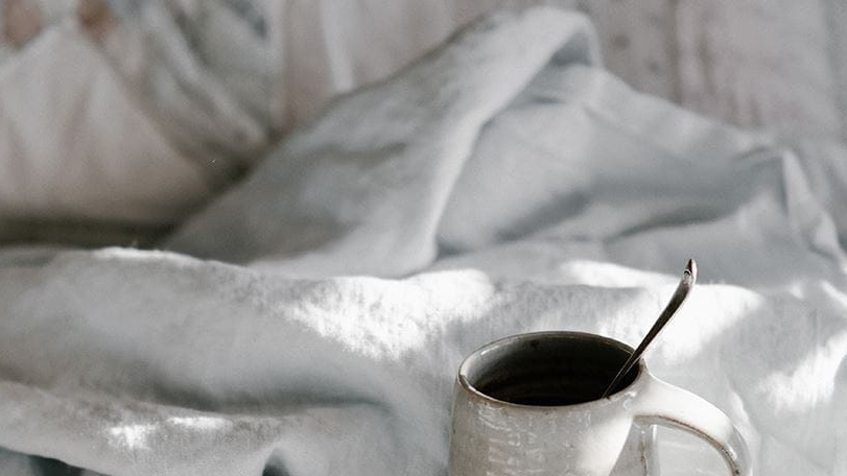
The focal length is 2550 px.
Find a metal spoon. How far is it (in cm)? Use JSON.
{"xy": [654, 328], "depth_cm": 95.7}
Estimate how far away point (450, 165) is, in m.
1.17
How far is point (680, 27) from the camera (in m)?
1.36
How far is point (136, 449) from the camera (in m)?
1.03
